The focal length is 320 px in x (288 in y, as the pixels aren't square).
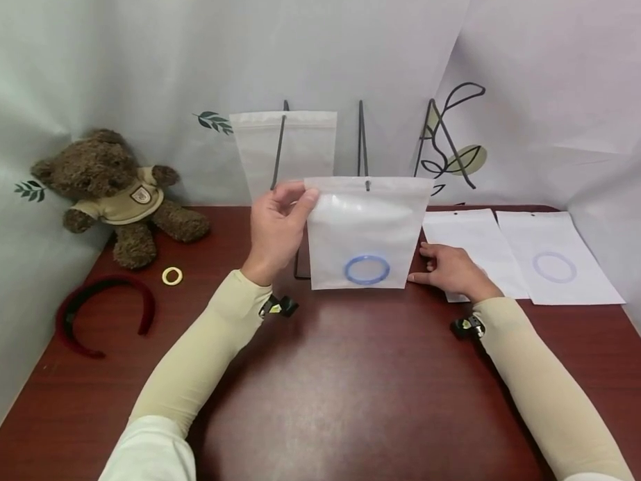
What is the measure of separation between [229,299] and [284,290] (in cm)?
21.5

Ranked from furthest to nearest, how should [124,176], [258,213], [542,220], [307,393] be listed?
[542,220] > [124,176] > [307,393] > [258,213]

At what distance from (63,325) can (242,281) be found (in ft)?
1.311

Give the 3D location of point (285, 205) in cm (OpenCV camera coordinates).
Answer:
(-4.6, -5.1, 42.6)

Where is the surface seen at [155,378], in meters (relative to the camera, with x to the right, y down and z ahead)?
(-0.203, 0.189, 0.397)

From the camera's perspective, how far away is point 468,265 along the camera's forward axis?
52.2 cm

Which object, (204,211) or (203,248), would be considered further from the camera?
(204,211)

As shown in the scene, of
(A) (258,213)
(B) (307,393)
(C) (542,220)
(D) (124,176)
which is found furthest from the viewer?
(C) (542,220)

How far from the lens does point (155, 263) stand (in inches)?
26.02

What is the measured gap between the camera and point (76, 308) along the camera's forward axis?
57.5cm

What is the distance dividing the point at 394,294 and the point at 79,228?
591 mm

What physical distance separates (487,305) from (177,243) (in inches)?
23.77

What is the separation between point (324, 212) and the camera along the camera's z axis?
1.425ft

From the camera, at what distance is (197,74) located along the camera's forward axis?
47.8 cm

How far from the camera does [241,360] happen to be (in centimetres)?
52.4

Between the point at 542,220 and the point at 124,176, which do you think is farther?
the point at 542,220

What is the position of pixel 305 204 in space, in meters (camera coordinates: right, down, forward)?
(-0.019, -0.051, 0.411)

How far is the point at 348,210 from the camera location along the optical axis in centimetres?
43.3

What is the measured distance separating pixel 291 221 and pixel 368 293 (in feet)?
0.915

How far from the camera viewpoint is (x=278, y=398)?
1.604ft

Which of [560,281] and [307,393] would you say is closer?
[307,393]

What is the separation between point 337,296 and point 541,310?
1.183 ft

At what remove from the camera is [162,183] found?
65.6 centimetres
